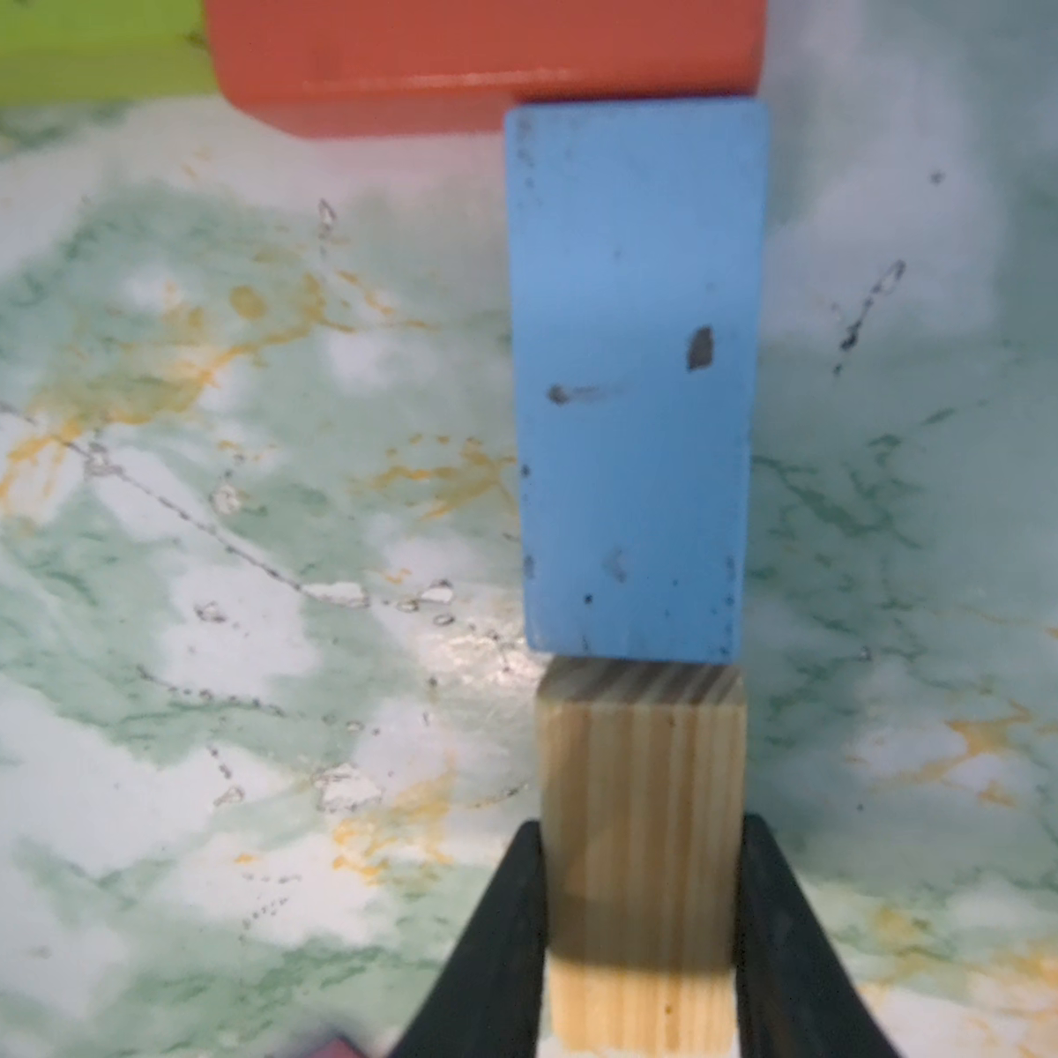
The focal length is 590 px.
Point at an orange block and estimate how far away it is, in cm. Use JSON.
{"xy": [471, 55], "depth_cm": 6.2}
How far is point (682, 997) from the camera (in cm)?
8.7
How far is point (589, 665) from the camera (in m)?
0.084
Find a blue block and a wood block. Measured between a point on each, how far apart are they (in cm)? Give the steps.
Blue block: at (636, 367), depth: about 6.9 cm
Wood block: at (640, 770), depth: about 8.0 cm
Difference in the image plane: about 4.8 cm
Depth difference = 8.0 - 6.9 = 1.1 cm
Distance = sqrt(difference in the image plane^2 + depth difference^2) = sqrt(4.8^2 + 1.1^2) = 4.9 cm
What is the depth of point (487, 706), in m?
0.100
